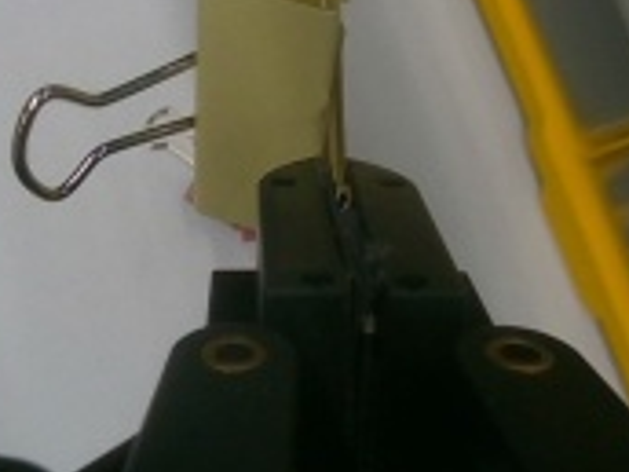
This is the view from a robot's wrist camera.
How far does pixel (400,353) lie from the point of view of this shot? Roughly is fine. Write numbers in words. Eight centimetres.
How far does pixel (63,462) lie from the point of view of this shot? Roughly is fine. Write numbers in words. Twenty-nine centimetres.
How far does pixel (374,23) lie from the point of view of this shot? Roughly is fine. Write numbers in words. Thirty-five centimetres.
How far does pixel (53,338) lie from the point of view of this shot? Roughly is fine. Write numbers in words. Thirty centimetres.
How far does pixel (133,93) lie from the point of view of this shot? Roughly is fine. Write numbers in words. Thirty-one centimetres.
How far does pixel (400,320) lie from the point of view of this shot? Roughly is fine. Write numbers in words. Eight centimetres.
